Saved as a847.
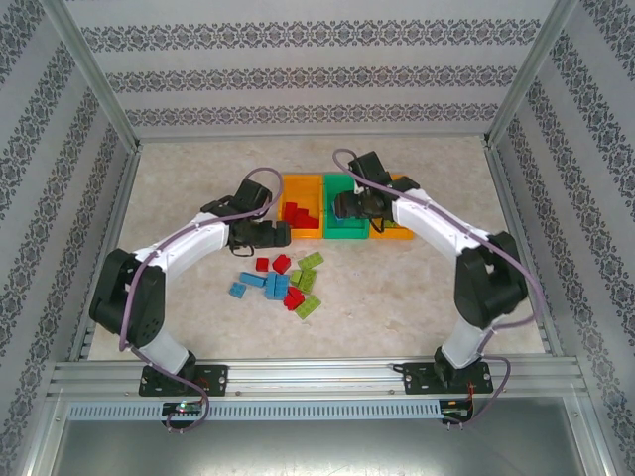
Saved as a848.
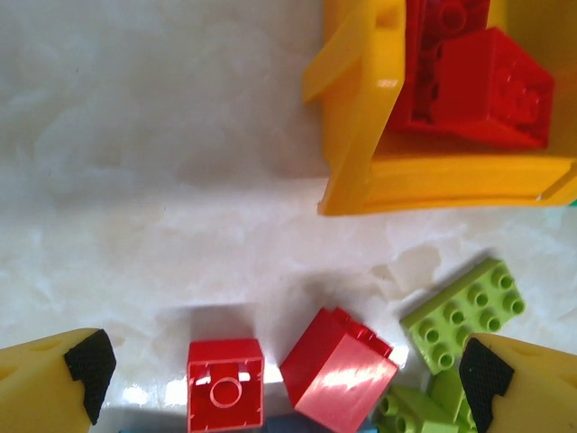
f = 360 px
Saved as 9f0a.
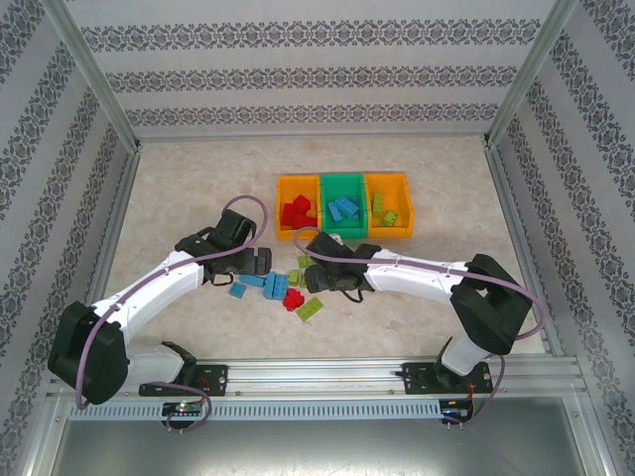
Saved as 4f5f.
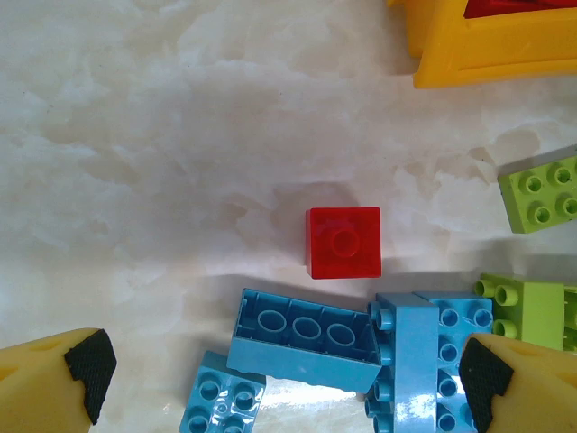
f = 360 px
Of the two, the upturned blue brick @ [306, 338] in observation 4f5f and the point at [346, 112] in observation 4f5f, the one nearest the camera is the upturned blue brick @ [306, 338] in observation 4f5f.
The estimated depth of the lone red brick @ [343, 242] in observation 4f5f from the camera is 16 centimetres.
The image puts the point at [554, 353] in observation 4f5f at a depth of 8 centimetres.
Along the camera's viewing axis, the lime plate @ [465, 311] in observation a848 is 18 centimetres out.
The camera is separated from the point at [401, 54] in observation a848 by 9 centimetres.
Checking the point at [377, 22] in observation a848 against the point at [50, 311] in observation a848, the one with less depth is the point at [377, 22] in observation a848.
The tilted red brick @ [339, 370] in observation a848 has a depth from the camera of 15 centimetres.
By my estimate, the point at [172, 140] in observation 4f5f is 18 centimetres from the camera.
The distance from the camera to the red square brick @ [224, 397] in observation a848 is 15 centimetres.
